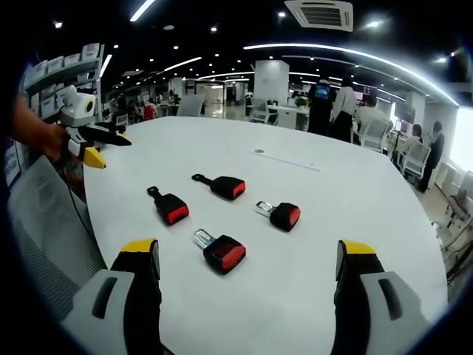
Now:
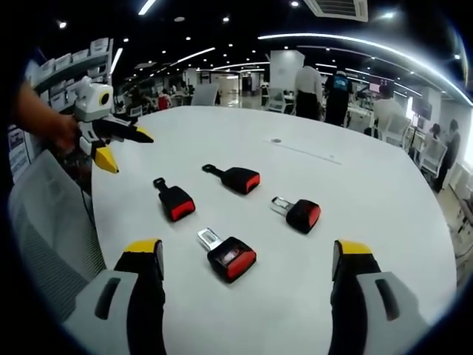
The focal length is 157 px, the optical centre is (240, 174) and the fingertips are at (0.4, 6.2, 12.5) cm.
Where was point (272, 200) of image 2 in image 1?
[256, 204]
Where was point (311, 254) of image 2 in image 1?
[294, 250]
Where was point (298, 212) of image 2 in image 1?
[279, 214]
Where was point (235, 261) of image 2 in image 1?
[228, 254]
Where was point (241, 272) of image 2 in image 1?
[233, 265]
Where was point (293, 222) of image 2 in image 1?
[275, 222]
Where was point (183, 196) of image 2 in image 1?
[178, 202]
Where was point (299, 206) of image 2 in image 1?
[281, 208]
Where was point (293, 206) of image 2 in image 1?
[276, 209]
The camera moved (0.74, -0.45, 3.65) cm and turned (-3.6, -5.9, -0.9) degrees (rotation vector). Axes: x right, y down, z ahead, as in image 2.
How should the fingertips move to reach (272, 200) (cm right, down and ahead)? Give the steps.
In image 1: (256, 204)
Lens distortion: small
Corrected for the turn = (256, 204) rotated by (3.6, 5.9, 0.9) degrees = (272, 195)
Shift in y = 195 - 200 = -5 px, too small to triangulate
Estimated depth ≈ 28.3 cm
Right of the camera ≈ 5.8 cm
Down from the camera ≈ 4.9 cm
From the fingertips = (right, down, depth) - fingertips = (5.8, 4.9, 28.3) - (0.4, 6.2, 12.5) = (5.4, -1.3, 15.8) cm
Between the fingers? no
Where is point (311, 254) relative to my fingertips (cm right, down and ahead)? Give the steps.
In image 1: (294, 250)
Lens distortion: too large to triangulate
Estimated depth ≈ 18.8 cm
Right of the camera ≈ 10.2 cm
Down from the camera ≈ 11.5 cm
From the fingertips = (right, down, depth) - fingertips = (10.2, 11.5, 18.8) - (0.4, 6.2, 12.5) = (9.8, 5.3, 6.3) cm
Between the fingers? no
